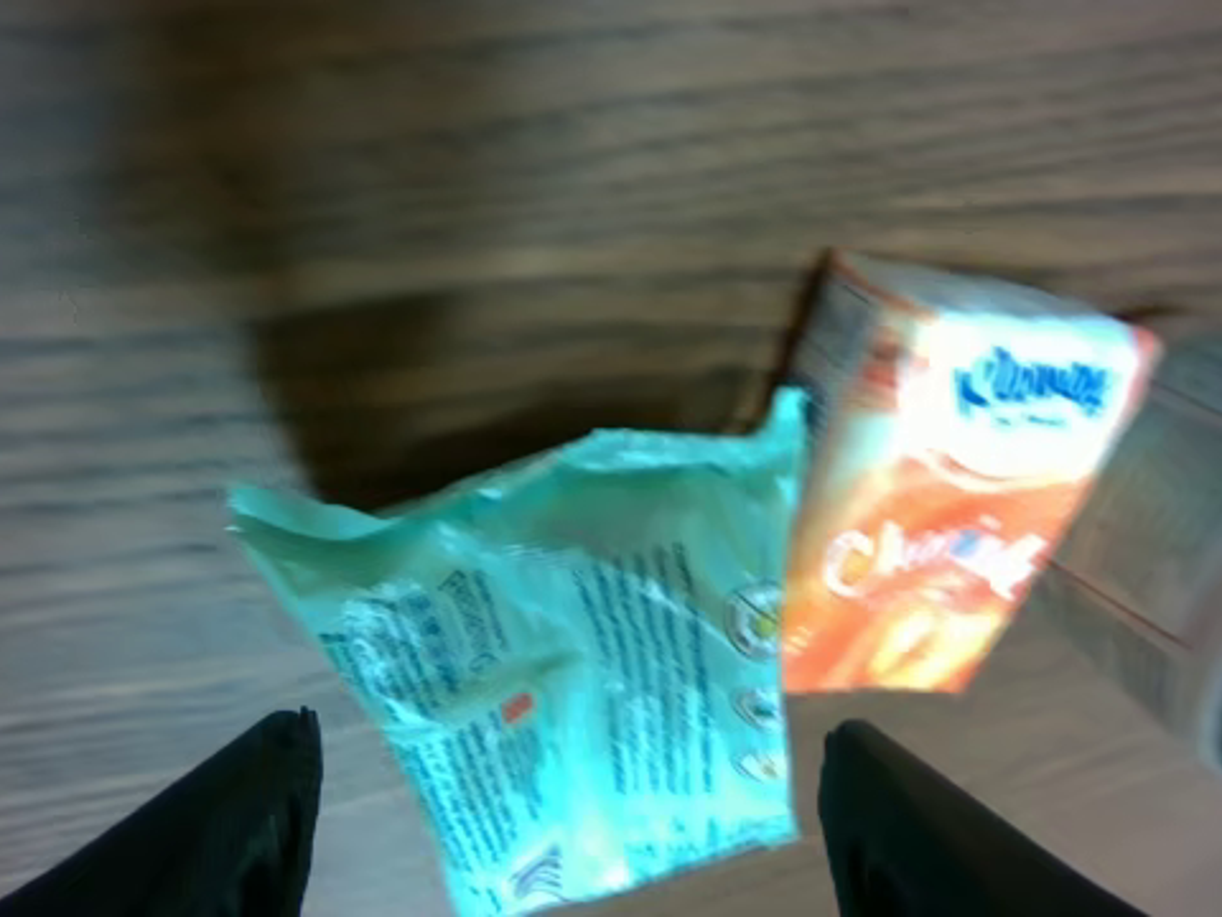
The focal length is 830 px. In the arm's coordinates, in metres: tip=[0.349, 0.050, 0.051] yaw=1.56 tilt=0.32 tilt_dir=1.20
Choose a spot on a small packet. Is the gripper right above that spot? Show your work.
Small packet: pixel (976, 380)
Spot straight below the gripper: (523, 620)
Offset right in the picture ≈ 0.071 m
Offset up in the picture ≈ 0.026 m
Picture right, in the arm's axes = (cos(yaw), sin(yaw)) = (cos(1.56), sin(1.56)) = (0.011, 1.000)
Picture up, in the arm's axes = (-sin(yaw), cos(yaw)) = (-1.000, 0.011)
Move = offset right * picture right + offset up * picture up = 0.071 * (0.011, 1.000) + 0.026 * (-1.000, 0.011) = (-0.025, 0.071) m
New position = tip + move = (0.349, 0.050) + (-0.025, 0.071) = (0.324, 0.121) m
Length of the move = sqrt((-0.025)^2 + 0.071^2) = 0.075 m
Lined up (within 0.02 m)? 0.075 >= 0.02, so no
